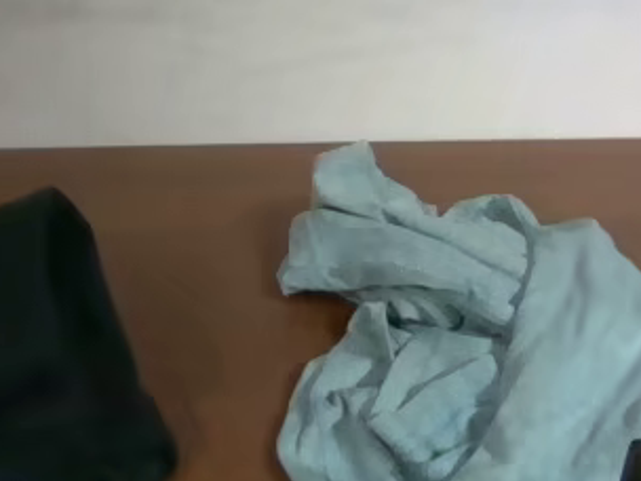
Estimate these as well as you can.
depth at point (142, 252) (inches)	18
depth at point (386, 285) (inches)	15
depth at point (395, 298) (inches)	15
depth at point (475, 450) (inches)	11
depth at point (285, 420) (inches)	13
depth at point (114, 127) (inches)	24
